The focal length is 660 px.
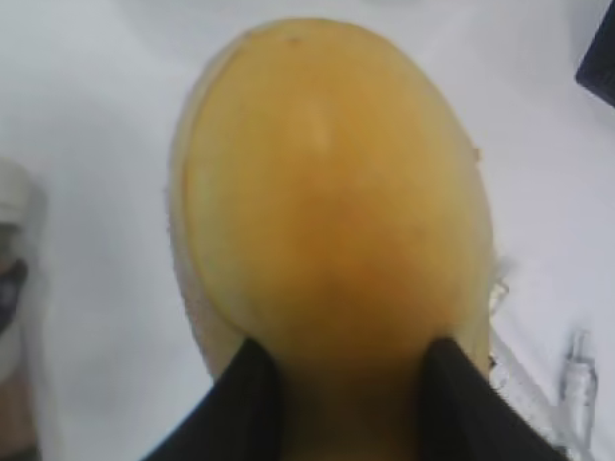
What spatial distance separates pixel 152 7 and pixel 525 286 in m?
0.18

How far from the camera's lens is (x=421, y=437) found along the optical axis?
0.11 m

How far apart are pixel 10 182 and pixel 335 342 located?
0.13 m

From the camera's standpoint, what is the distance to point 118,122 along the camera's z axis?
22.7cm

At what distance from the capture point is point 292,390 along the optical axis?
0.357 ft

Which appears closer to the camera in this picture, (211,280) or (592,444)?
(211,280)

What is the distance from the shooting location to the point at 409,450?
4.41 inches

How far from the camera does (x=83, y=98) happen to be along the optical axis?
0.734 ft

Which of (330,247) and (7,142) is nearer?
(330,247)

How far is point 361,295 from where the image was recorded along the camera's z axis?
3.95 inches

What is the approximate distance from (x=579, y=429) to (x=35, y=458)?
0.20m

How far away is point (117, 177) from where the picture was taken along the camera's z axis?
0.748ft

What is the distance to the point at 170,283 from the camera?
9.25 inches

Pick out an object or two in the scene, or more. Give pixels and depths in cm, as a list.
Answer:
- bread [330, 220]: 9.8 cm

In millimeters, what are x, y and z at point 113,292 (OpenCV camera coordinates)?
(-66, 21, 230)

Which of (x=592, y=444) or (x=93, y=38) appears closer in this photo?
(x=93, y=38)

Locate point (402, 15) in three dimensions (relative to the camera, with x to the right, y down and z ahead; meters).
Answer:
(0.036, -0.082, 0.249)

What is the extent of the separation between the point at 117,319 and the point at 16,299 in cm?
4.1
